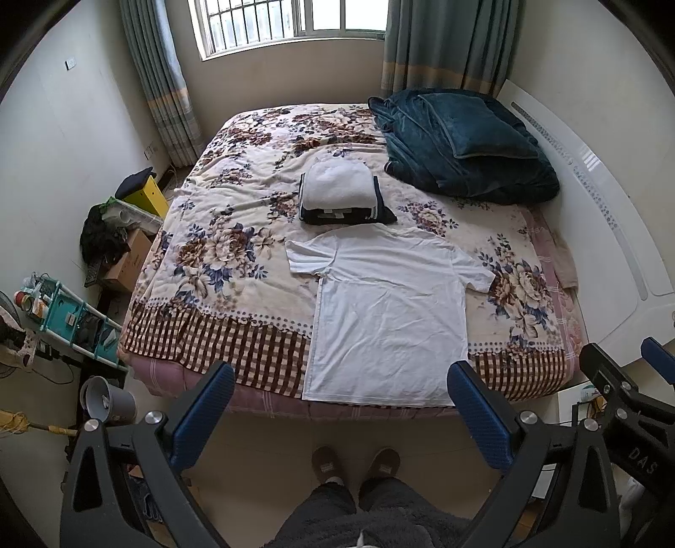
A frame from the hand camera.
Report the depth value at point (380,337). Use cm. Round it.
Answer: 70 cm
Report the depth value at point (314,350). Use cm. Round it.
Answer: 68 cm
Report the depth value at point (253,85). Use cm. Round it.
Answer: 139 cm
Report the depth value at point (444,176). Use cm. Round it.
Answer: 89 cm
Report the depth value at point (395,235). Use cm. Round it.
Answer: 87 cm
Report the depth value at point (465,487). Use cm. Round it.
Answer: 81 cm
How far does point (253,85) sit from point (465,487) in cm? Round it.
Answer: 279 cm
